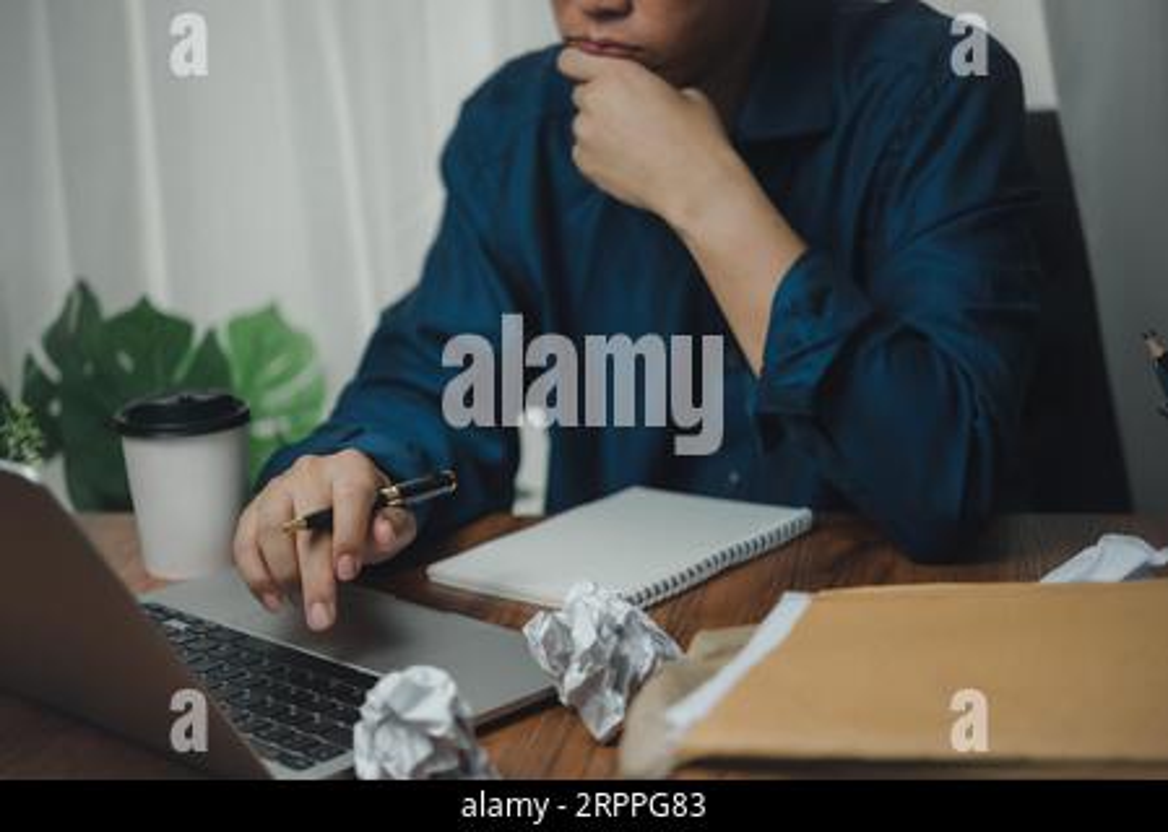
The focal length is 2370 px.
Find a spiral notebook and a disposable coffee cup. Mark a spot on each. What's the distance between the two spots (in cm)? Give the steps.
Spiral notebook: pixel (625, 547), depth: about 148.3 cm
Disposable coffee cup: pixel (185, 479), depth: about 151.0 cm
Gap across the image: about 28.2 cm
Depth gap = 151.0 - 148.3 = 2.7 cm
Straight-line distance = sqrt(gap across the image^2 + depth gap^2) = sqrt(28.2^2 + 2.7^2) = 28.3 cm
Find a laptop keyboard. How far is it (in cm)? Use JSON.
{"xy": [271, 690], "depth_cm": 127.4}
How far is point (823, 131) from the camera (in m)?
1.763
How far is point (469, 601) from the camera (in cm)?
143.4
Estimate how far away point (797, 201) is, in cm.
179.1
